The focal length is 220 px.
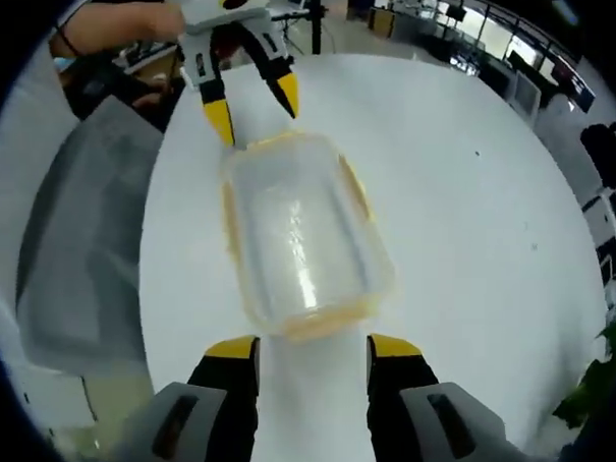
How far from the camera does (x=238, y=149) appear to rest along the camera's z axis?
29.9 cm

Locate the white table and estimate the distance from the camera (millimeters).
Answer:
(470, 239), 229 millimeters

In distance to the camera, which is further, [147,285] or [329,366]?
[147,285]

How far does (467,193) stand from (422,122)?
0.554 feet

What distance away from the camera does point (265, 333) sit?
0.193 metres

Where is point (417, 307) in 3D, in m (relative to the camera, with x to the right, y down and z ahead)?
(0.116, 0.081, 0.197)

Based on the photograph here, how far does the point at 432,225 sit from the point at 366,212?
8.9cm

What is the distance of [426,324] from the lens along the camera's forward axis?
189mm

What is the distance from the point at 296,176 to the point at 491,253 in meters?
0.291

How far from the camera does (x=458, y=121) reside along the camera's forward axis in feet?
1.149

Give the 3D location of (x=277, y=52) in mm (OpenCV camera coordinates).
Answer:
(-31, -178, 159)

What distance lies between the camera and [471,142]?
1.044 ft

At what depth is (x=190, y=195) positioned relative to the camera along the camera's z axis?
10.45 inches

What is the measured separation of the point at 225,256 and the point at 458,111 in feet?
1.911

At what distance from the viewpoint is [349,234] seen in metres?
0.236

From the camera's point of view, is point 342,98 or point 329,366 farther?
point 342,98

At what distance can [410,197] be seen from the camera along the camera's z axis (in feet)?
0.839

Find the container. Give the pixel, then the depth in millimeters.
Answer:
(299, 229), 240 millimeters

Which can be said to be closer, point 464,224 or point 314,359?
point 314,359
